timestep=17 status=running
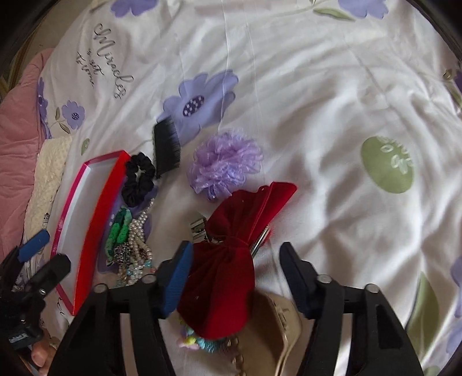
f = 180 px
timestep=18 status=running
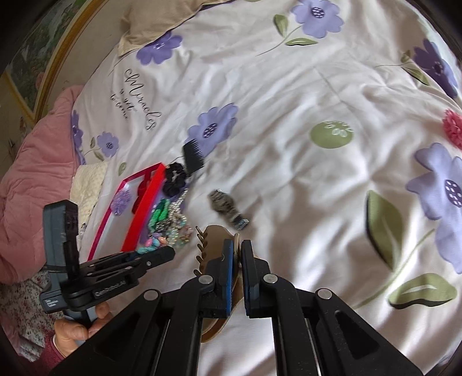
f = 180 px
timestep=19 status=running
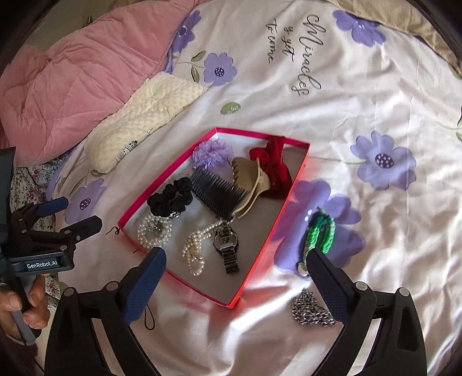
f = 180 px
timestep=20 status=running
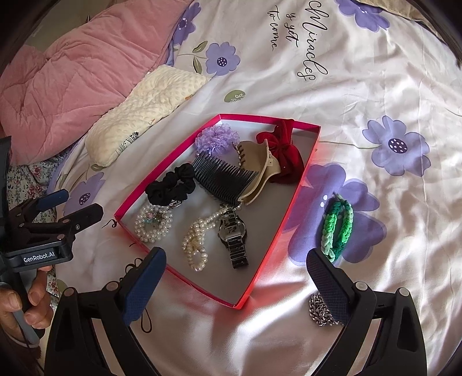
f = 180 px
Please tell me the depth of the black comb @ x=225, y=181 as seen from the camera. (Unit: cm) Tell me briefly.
The black comb @ x=225, y=181 sits about 22.0 cm away.
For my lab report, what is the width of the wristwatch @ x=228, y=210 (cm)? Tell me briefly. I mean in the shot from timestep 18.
Maybe 2.5 cm.
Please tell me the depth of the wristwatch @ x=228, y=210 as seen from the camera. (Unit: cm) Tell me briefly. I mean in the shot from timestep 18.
Looks like 25.1 cm.
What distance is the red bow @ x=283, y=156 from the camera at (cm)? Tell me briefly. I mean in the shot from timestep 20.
It's about 23.5 cm away.
